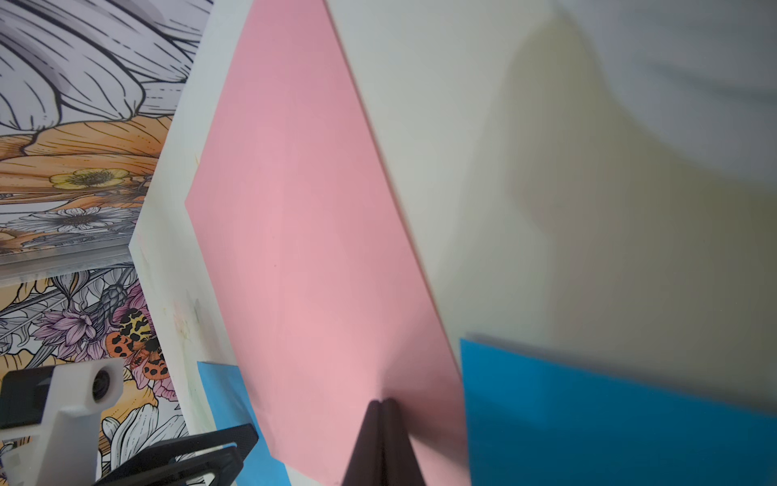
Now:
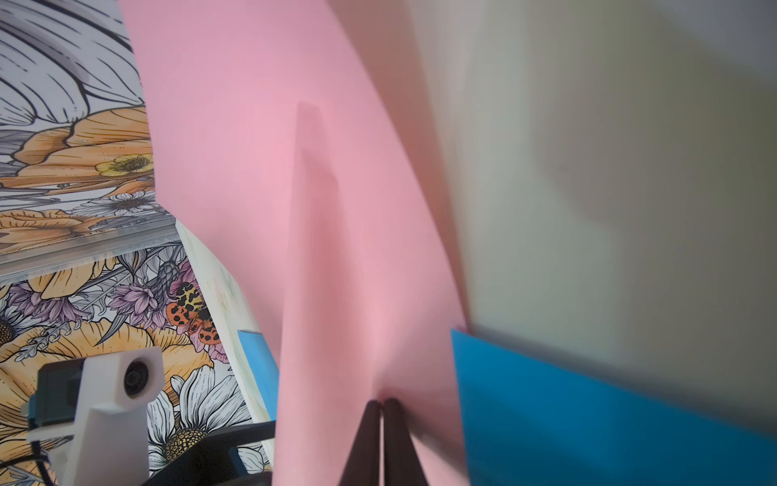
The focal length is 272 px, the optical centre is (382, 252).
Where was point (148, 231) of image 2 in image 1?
[93, 251]
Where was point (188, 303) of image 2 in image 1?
[134, 332]
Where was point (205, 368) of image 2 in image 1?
[147, 408]
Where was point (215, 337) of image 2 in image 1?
[163, 370]
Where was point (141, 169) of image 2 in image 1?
[103, 184]
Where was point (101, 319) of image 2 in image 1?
[20, 350]
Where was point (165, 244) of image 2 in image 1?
[113, 266]
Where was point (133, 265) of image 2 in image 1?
[71, 288]
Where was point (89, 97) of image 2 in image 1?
[64, 108]
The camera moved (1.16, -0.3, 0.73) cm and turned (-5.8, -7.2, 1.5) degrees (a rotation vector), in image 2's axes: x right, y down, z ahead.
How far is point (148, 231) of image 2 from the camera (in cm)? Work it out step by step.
In image 1: (93, 251)
Lens distortion: small
Corrected for the turn = (93, 251) rotated by (5.8, 7.2, -1.5) degrees = (156, 231)
Shift in x = 156 − 148 = 8 px, too small to triangulate
Estimated depth ≈ 56.2 cm
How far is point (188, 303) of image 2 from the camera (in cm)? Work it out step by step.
In image 1: (134, 332)
Lens distortion: small
Corrected for the turn = (134, 332) rotated by (5.8, 7.2, -1.5) degrees = (197, 302)
Shift in x = 197 − 188 = 9 px, too small to triangulate
Estimated depth ≈ 61.9 cm
